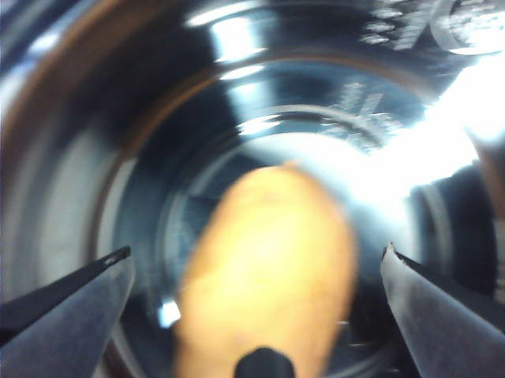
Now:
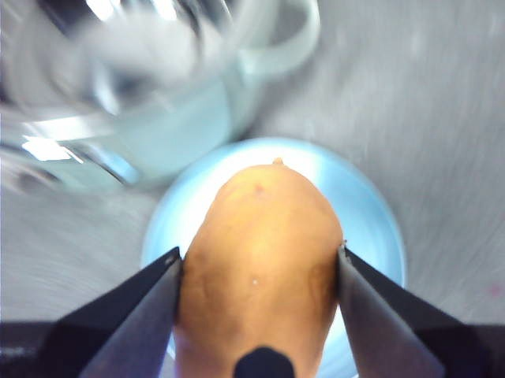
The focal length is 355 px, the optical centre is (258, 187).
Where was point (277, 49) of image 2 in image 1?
out of view
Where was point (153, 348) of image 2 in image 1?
on the gripper
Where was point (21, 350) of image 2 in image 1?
on the gripper
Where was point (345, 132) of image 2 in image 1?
out of view
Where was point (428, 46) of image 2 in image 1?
out of view
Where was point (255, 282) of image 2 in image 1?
moved
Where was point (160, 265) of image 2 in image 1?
on the gripper
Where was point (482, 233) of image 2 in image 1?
out of view
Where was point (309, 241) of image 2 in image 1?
moved
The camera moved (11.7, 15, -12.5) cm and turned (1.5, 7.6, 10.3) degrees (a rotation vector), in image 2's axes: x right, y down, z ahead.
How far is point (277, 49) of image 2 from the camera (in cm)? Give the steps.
Match in image 1: out of view, so can't triangulate
Depth ≈ 21.8 cm
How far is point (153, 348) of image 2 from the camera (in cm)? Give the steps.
Match in image 1: it moves with the camera, so can't triangulate
Depth ≈ 10.2 cm
